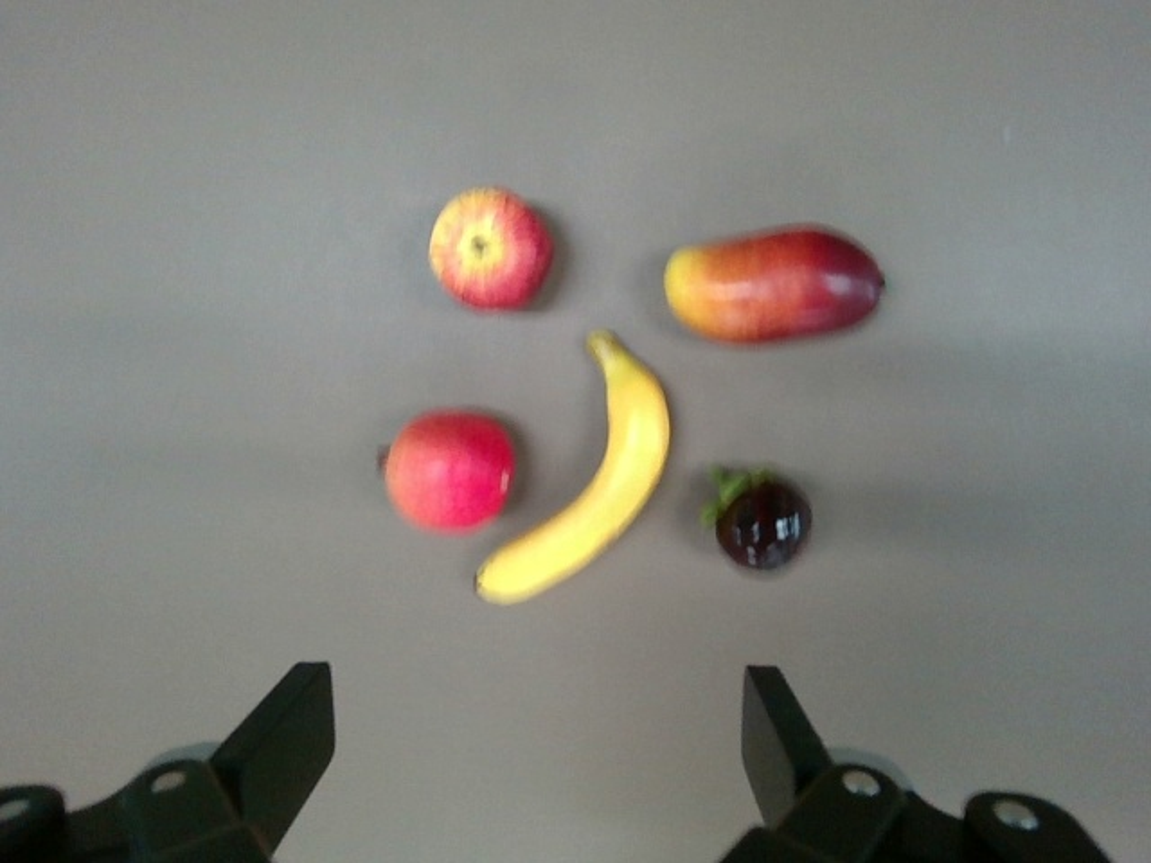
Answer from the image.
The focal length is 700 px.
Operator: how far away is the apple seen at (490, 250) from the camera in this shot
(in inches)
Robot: 15.4 in.
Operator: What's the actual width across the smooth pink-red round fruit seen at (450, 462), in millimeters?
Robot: Close to 79 mm.
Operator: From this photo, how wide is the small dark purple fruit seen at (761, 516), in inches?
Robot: It's about 2.5 in across.
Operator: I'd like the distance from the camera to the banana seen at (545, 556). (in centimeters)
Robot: Approximately 44.9 cm.
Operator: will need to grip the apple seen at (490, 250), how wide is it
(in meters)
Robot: The apple seen at (490, 250): about 0.070 m.
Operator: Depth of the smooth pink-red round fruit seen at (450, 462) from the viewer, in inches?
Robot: The camera is 16.3 in from the smooth pink-red round fruit seen at (450, 462).
